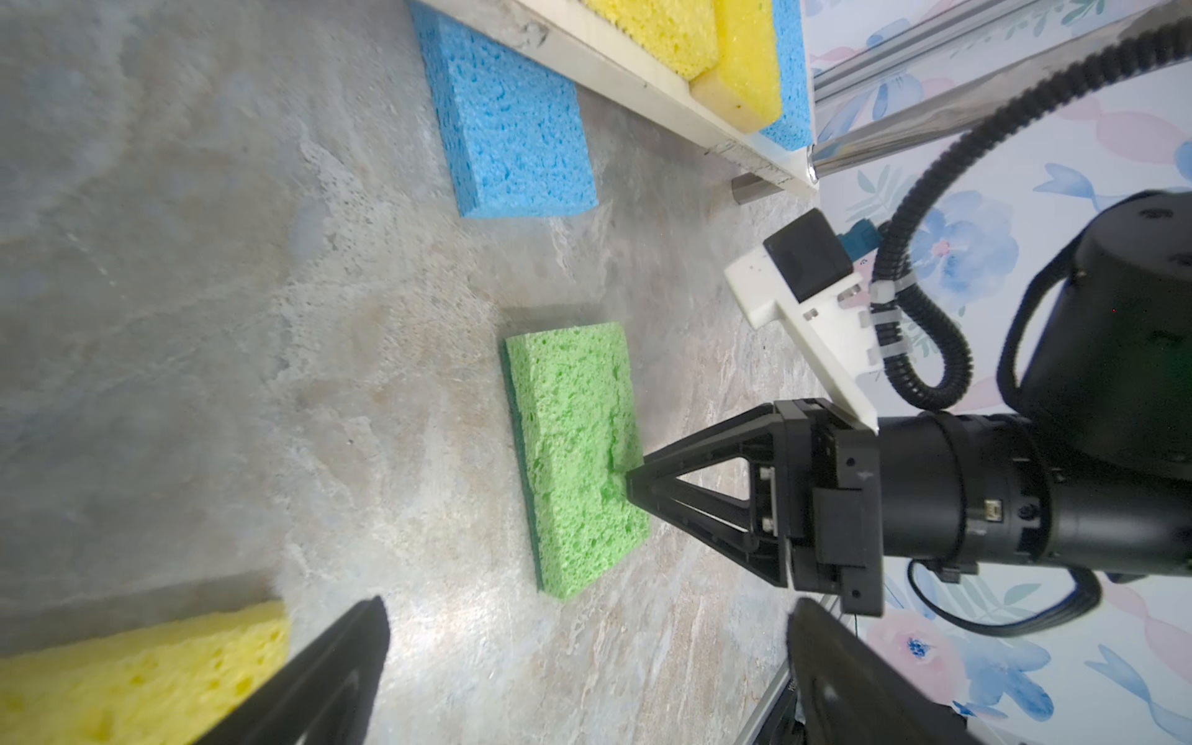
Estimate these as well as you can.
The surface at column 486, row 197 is 16 mm above the work surface.
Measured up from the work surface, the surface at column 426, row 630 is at 0 mm.
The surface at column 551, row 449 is 21 mm above the work surface.
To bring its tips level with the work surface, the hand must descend 92 mm.
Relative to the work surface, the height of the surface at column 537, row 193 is 16 mm.
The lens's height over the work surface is 159 mm.
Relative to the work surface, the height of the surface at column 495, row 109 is 16 mm.
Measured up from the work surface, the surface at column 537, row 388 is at 20 mm.
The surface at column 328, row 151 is 0 mm above the work surface.
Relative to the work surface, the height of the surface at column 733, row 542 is 76 mm.
